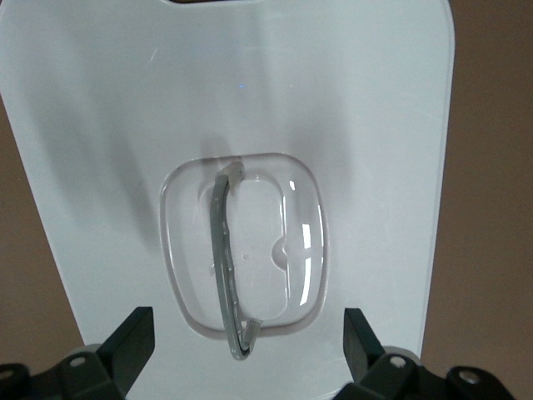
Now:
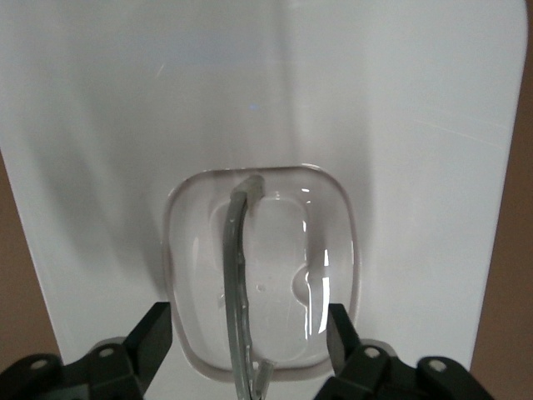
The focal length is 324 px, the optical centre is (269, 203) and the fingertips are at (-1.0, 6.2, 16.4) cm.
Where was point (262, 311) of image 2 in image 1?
[247, 276]
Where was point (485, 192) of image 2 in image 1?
[428, 168]
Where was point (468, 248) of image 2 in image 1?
[417, 216]
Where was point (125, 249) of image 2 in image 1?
[125, 221]
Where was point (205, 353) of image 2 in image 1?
[200, 316]
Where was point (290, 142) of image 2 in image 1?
[266, 129]
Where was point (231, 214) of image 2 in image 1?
[216, 194]
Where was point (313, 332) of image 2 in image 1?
[292, 294]
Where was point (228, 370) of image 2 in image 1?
[221, 330]
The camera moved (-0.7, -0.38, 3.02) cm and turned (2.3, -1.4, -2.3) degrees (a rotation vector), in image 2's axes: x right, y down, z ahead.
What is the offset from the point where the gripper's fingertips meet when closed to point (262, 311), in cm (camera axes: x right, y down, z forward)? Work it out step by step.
In image 1: (247, 276)
Lens distortion: small
Corrected for the turn = (247, 276) rotated by (-2.3, 1.4, 2.3) degrees = (252, 289)
Shift in y = 289 - 311 = -22 px
Pixels from centre = 289 - 203 = 86 px
Depth = (focal length * move down - pixels from centre * move ahead) / shift = (324 * (-0.38) - 86 * 3.02) / (-22) = (-123.12 - 259.72) / (-22) = -382.84 / (-22) = 17.4 cm
Right of the camera = (x - centre x) * depth / focal length = (262 - 269) * 17.4 / 324 = -0.4 cm
Down from the camera = (y - centre y) * depth / focal length = (311 - 203) * 17.4 / 324 = 5.8 cm
From the fingertips = (right, down, depth) - fingertips = (-0.4, 5.8, 17.4) - (-1.0, 6.2, 16.4) = (0.6, -0.4, 1.0) cm
Would the fingertips close on that exact spot? maybe
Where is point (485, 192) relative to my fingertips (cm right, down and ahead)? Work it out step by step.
In image 1: (428, 168)
Lens distortion: small
Corrected for the turn = (428, 168) rotated by (-2.3, 1.4, 2.3) degrees = (438, 187)
Shift in x = 438 - 485 = -47 px
Pixels from centre = 438 - 269 = 169 px
Depth = (focal length * move right - pixels from centre * move ahead) / shift = (324 * (-0.7) - 169 * 3.02) / (-47) = (-226.8 - 510.38) / (-47) = -737.18 / (-47) = 15.7 cm
Right of the camera = (x - centre x) * depth / focal length = (485 - 269) * 15.7 / 324 = 10.5 cm
Down from the camera = (y - centre y) * depth / focal length = (192 - 203) * 15.7 / 324 = -0.5 cm
From the fingertips = (right, down, depth) - fingertips = (10.5, -0.5, 15.7) - (-1.0, 6.2, 16.4) = (11.5, -6.7, -0.7) cm
Would the fingertips close on that exact spot? no
